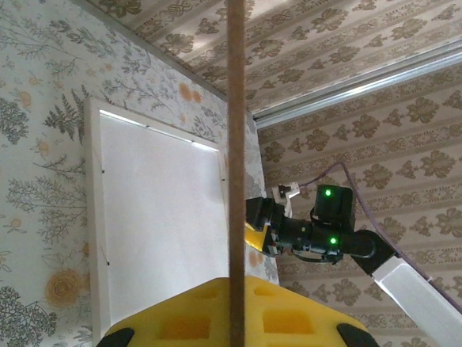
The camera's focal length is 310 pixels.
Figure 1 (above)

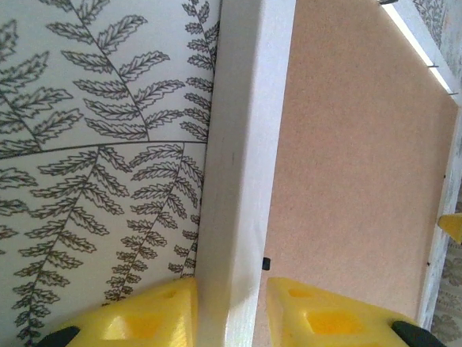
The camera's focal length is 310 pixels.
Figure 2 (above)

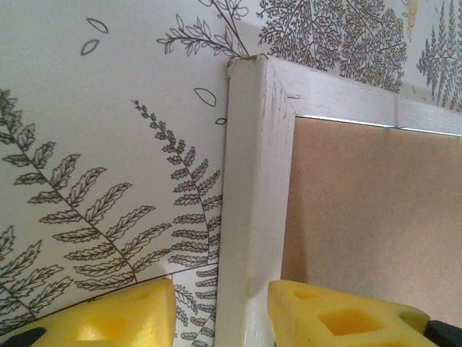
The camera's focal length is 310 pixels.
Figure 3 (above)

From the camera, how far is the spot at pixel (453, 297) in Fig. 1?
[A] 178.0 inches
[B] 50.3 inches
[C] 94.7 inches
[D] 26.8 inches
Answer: D
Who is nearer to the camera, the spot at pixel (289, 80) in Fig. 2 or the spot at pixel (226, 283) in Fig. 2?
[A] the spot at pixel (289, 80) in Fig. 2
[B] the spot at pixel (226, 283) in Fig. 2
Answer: B
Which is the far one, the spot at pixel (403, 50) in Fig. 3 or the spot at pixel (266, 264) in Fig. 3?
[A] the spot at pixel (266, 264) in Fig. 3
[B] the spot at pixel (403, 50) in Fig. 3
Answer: B
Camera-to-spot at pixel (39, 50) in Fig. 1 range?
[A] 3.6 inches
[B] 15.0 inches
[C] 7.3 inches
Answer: B
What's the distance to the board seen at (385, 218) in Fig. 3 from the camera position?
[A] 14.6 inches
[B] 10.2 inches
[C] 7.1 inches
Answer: C
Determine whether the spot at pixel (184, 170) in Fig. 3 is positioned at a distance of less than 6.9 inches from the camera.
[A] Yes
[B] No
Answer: A
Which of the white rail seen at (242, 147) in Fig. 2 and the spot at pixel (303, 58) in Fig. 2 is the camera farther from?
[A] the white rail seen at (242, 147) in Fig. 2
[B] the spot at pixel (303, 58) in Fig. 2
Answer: B
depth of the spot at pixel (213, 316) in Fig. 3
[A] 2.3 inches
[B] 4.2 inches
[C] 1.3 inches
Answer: B
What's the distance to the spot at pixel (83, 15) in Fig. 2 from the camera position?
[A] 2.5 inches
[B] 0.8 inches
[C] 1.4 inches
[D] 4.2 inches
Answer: A
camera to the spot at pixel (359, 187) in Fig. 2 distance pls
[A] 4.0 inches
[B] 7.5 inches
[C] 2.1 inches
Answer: B
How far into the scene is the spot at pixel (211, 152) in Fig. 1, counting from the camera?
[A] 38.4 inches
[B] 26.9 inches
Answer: B
